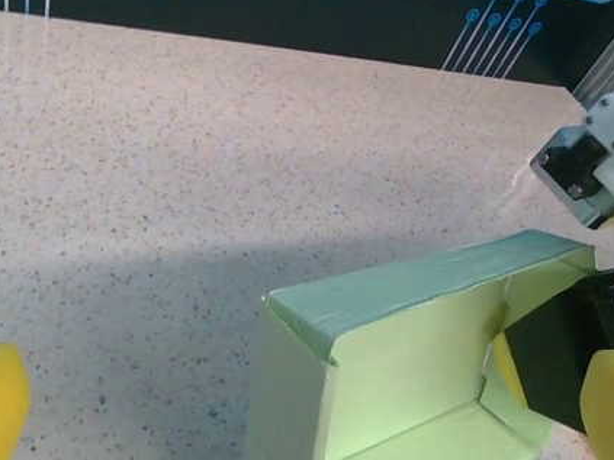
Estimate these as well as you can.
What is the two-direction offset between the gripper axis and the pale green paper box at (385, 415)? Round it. right by 4 centimetres, then down by 15 centimetres
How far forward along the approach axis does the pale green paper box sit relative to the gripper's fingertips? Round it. 12 centimetres
